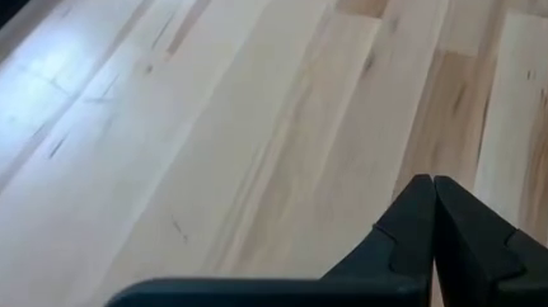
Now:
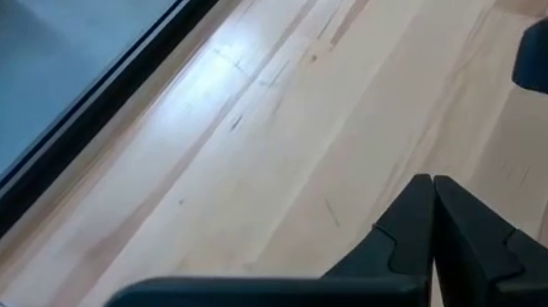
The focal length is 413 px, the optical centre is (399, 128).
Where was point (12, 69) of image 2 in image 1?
out of view
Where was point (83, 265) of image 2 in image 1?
out of view
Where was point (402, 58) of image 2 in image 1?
[246, 64]
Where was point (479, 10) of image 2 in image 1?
[322, 12]
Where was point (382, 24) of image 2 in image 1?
[223, 29]
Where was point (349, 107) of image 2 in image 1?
[192, 117]
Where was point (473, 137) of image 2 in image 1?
[321, 136]
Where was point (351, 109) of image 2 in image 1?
[195, 120]
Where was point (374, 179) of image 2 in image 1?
[223, 189]
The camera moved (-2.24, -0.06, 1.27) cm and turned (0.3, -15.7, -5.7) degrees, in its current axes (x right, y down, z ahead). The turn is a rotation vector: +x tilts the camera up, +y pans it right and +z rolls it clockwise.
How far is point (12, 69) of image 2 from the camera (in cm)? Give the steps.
Same point in image 1: out of view, so can't triangulate
Estimated depth ~ 195.9 cm
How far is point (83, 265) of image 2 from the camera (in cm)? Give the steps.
Same point in image 1: out of view, so can't triangulate
Estimated depth ~ 25.7 cm
